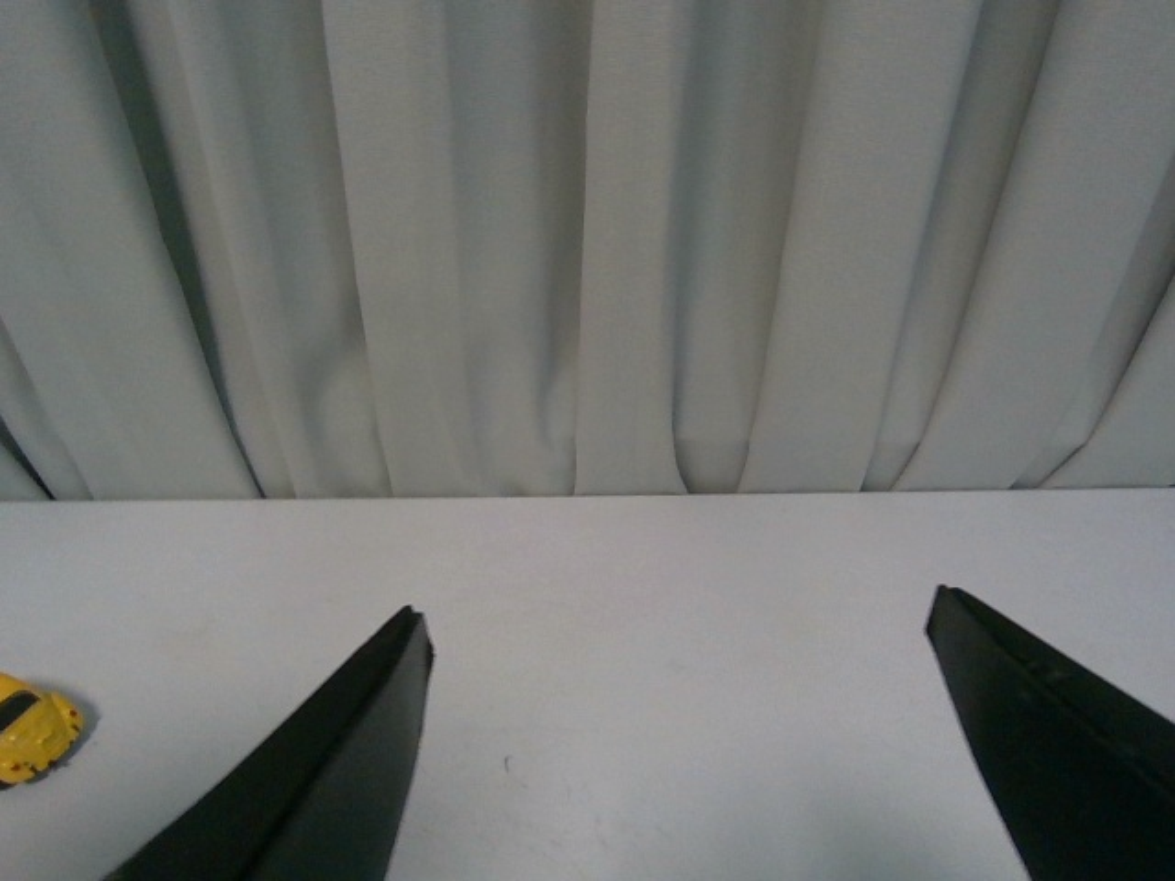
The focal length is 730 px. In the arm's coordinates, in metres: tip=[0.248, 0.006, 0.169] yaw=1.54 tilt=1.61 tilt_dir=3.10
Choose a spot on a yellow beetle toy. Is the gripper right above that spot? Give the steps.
Yellow beetle toy: at (30, 731)
Spot straight below the gripper: below the image
Gap right in the image ~ -0.292 m
Gap up in the image ~ 0.180 m
Image right, in the arm's axes = (cos(yaw), sin(yaw)) = (cos(1.54), sin(1.54)) = (0.031, 1.000)
Image up, in the arm's axes = (-sin(yaw), cos(yaw)) = (-1.000, 0.031)
Move = gap right * image right + gap up * image up = -0.292 * (0.031, 1.000) + 0.180 * (-1.000, 0.031) = (-0.189, -0.286) m
Target = tip + move = (0.248, 0.006) + (-0.189, -0.286) = (0.059, -0.280) m
Distance to move = sqrt((-0.189)**2 + (-0.286)**2) = 0.343 m
Lined up (within 0.02 m)? 0.343 >= 0.02, so no
